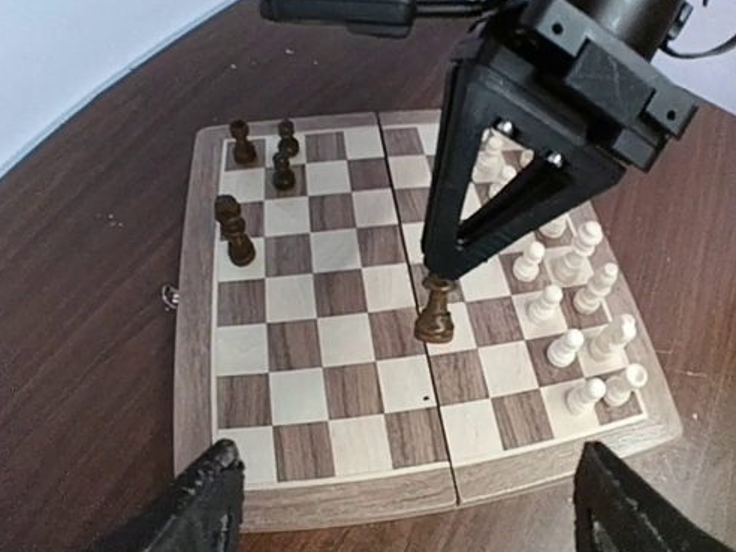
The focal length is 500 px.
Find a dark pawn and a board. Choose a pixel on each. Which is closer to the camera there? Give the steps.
Dark pawn: pixel (244, 151), depth: about 34.8 cm
Board: pixel (356, 424), depth: about 24.5 cm
Depths: 24.5 < 34.8
Answer: board
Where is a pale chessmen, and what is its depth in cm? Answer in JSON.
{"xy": [590, 296], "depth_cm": 29.1}
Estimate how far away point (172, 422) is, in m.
0.26
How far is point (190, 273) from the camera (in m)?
0.29
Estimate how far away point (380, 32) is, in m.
0.17
